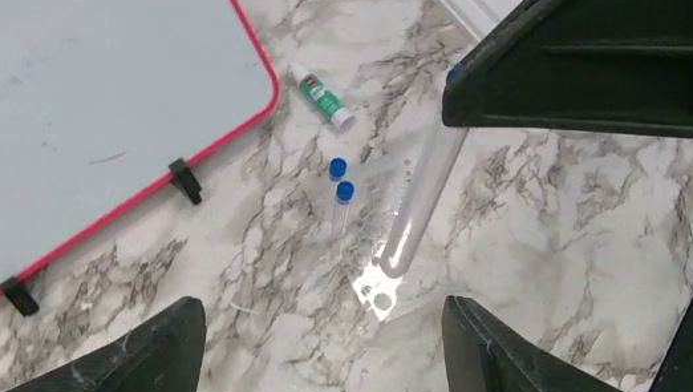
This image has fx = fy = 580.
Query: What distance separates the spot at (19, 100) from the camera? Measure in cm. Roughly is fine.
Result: Roughly 41 cm
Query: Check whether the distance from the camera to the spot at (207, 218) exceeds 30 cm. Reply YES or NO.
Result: YES
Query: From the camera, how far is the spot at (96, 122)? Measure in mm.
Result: Roughly 437 mm
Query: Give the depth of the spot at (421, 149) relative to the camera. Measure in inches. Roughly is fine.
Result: Roughly 21 in
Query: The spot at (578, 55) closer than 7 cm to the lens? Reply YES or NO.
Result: NO
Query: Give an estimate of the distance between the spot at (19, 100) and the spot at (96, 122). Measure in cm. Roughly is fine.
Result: Roughly 5 cm
